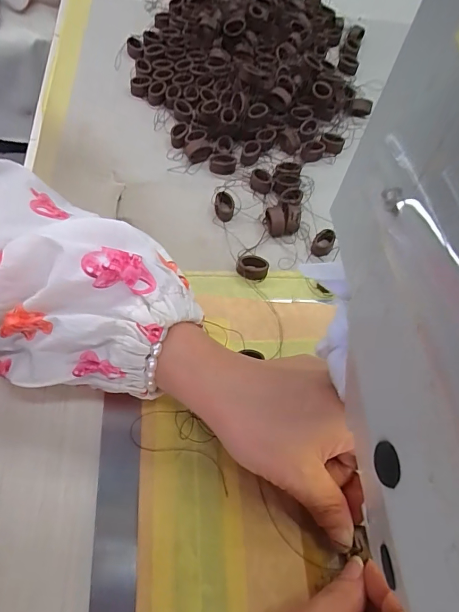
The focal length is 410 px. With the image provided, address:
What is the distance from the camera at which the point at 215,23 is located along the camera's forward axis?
42.3cm

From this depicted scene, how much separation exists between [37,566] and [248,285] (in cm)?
20.8

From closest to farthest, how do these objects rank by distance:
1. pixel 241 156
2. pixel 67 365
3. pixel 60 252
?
1. pixel 60 252
2. pixel 67 365
3. pixel 241 156

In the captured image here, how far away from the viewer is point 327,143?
1.236 ft

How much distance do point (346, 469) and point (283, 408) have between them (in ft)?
0.192

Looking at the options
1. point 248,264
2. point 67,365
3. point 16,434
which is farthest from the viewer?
point 248,264

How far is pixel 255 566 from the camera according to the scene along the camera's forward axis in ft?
0.641

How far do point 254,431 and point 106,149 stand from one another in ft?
0.890

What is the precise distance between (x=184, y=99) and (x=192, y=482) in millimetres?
324

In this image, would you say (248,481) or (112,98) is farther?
(112,98)

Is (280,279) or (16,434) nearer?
(16,434)

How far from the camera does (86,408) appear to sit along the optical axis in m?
0.234

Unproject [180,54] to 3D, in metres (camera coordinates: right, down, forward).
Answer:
(-0.047, -0.236, 0.411)

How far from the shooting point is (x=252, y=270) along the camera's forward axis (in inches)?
11.31

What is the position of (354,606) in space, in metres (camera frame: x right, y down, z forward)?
(0.055, 0.132, 0.170)

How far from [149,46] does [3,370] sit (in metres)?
0.351

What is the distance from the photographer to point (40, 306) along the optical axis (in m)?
0.187

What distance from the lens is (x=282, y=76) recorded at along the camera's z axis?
0.383 meters

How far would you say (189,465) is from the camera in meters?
0.218

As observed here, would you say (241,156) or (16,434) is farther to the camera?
(241,156)

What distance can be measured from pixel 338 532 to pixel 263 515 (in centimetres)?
3.9

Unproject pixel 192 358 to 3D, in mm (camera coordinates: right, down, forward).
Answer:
(-18, 26, 192)

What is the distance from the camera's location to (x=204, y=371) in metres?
0.190
